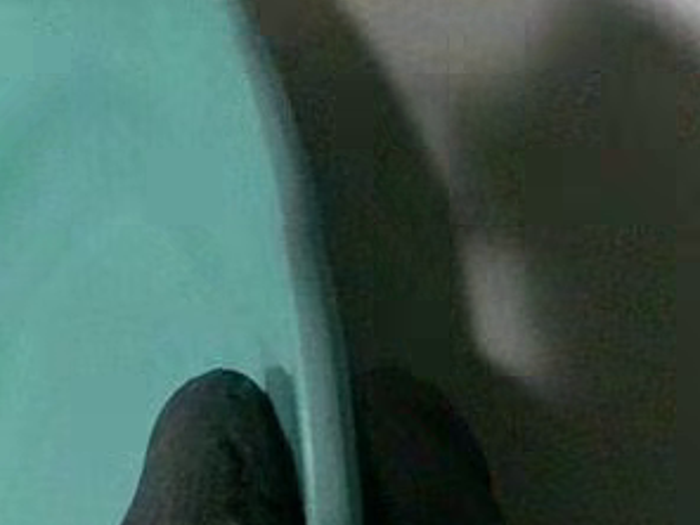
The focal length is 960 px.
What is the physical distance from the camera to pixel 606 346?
102mm

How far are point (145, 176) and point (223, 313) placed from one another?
30mm

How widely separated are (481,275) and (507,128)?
17 mm

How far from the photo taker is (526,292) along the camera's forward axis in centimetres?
10.9

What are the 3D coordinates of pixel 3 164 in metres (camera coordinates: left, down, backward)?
(0.069, -0.020, -0.184)

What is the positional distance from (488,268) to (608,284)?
15 mm

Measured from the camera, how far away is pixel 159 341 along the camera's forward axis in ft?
0.463

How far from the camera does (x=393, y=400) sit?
8.0cm

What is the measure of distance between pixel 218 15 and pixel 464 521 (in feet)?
0.194

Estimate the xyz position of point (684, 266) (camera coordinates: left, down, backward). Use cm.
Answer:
(-3.2, 0.1, -9.7)

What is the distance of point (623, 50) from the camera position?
0.105 m

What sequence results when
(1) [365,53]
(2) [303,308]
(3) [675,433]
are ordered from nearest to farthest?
(2) [303,308] < (3) [675,433] < (1) [365,53]

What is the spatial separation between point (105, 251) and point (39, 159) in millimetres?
29

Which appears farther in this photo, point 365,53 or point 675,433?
point 365,53

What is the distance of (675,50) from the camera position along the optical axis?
101 millimetres

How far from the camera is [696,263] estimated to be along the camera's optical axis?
3.81 inches

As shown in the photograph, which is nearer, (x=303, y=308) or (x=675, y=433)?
(x=303, y=308)

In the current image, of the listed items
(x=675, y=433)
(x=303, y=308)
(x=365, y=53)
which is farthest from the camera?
(x=365, y=53)

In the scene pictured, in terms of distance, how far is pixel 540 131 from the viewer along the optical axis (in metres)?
0.111

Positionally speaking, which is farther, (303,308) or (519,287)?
(519,287)

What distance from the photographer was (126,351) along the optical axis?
0.492 feet

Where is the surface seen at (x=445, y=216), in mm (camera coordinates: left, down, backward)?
(-11, -5, -119)

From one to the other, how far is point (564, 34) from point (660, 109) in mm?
15
